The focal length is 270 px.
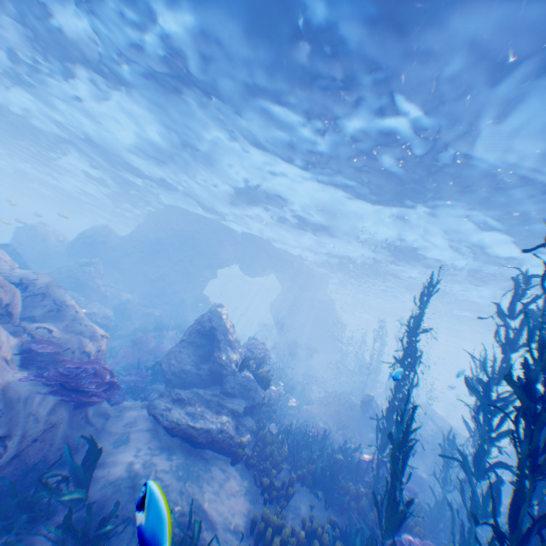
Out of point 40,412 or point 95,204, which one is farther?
point 95,204

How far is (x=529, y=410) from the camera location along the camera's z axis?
3.50m

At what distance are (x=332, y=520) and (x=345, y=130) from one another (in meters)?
12.3

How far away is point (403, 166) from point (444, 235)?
6806 mm

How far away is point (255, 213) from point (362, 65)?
1514cm

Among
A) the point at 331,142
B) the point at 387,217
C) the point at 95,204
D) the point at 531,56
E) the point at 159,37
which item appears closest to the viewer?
the point at 531,56

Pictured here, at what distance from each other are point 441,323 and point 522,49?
144 feet

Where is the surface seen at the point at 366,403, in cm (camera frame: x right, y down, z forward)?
(475, 665, 1387)

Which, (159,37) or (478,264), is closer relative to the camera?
(159,37)

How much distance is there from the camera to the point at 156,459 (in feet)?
20.9

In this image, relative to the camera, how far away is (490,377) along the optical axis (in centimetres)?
615

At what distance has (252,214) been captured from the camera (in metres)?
23.2

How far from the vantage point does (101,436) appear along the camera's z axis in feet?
22.7

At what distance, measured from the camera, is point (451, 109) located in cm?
866

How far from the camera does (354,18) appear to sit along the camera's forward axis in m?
7.11

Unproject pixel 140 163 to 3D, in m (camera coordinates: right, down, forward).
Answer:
(-9.86, -8.15, 20.30)

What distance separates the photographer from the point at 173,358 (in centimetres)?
1059

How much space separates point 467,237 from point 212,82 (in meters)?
15.5

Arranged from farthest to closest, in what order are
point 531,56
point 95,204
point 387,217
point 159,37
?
point 95,204, point 387,217, point 159,37, point 531,56

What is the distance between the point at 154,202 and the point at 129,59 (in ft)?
63.0

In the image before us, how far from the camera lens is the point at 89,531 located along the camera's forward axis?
4.63m

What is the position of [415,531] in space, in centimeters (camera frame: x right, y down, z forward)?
(365, 665, 702)

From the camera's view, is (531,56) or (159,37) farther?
(159,37)
